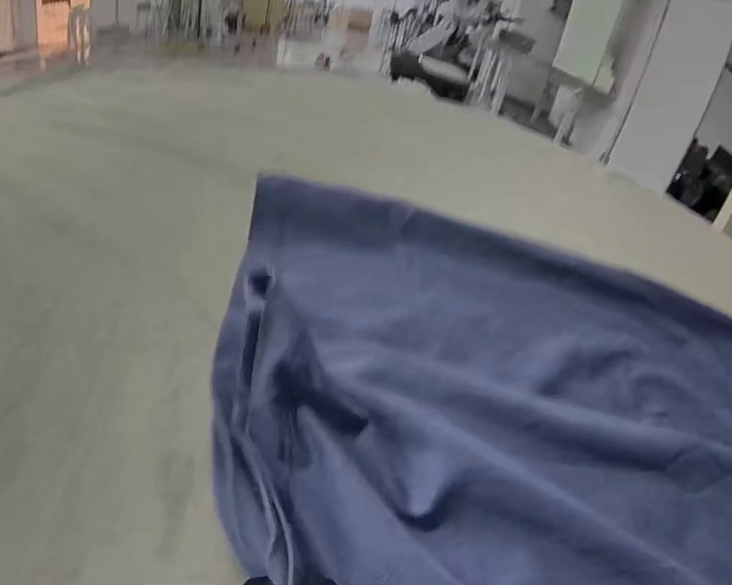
<question>the spot at column 481, row 504 vs the spot at column 144, row 295, which is further away
Answer in a sentence.</question>
<answer>Of the spot at column 481, row 504 and the spot at column 144, row 295, the more remote from the camera is the spot at column 144, row 295.</answer>
<question>How much distance lies between the spot at column 186, row 89 and the spot at column 185, row 300, point to point? Answer in a sentence.</question>
<answer>The distance from the spot at column 186, row 89 to the spot at column 185, row 300 is 571 mm.</answer>
<question>The spot at column 73, row 283 is less than 400 mm from camera, true?</question>
<answer>yes</answer>
<question>If you measured straight from the spot at column 73, row 283 to the spot at column 481, row 504 with a ruler, what would you get? Answer in a sentence.</question>
<answer>A straight line from the spot at column 73, row 283 to the spot at column 481, row 504 would be 236 mm long.</answer>
<question>What's the depth of the spot at column 160, row 132 in this frame? Answer in a sentence.</question>
<answer>The estimated depth of the spot at column 160, row 132 from the camera is 419 mm.</answer>
<question>Is the spot at column 186, row 89 less than 1000 mm away from where the picture was taken?</question>
<answer>yes</answer>
<question>Could you estimate how far the spot at column 561, row 120 is from the camera? Answer in a sentence.</question>
<answer>From where the picture was taken, the spot at column 561, row 120 is about 3859 mm away.</answer>
